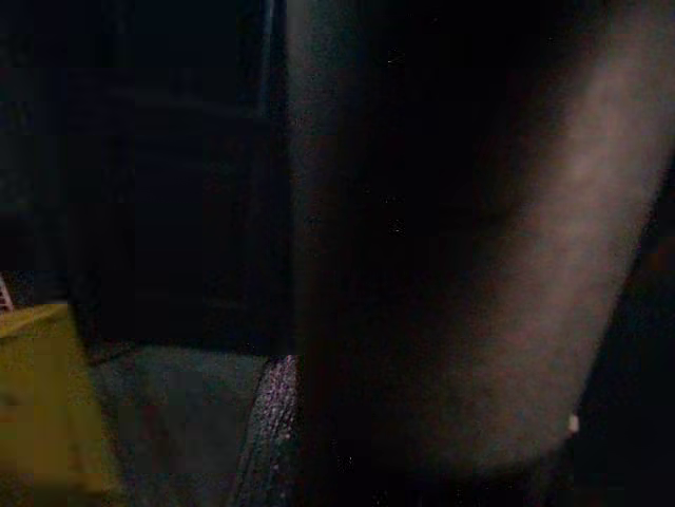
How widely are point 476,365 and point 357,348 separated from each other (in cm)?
1.6

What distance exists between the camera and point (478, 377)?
5.6 cm

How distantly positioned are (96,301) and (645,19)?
96.4cm

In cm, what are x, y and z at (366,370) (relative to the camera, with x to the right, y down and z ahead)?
(0.4, 1.8, 6.1)

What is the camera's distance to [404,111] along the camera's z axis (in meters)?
0.043

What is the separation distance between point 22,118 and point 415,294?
75.8 centimetres

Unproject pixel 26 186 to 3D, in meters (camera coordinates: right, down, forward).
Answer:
(-0.503, -0.098, 0.688)

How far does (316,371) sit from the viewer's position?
65mm

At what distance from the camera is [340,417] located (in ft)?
0.217

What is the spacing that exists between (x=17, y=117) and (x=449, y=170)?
766mm

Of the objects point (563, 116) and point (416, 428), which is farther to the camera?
point (416, 428)

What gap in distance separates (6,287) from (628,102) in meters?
0.939

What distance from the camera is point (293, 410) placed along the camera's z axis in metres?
0.072

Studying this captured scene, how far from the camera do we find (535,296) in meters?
0.051

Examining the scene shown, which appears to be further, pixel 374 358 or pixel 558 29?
pixel 374 358

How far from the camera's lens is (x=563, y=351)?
55 mm

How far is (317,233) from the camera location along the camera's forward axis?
0.191 feet

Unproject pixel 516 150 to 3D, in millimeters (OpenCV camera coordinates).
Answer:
(18, -10, 42)

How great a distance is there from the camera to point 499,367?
0.056 meters
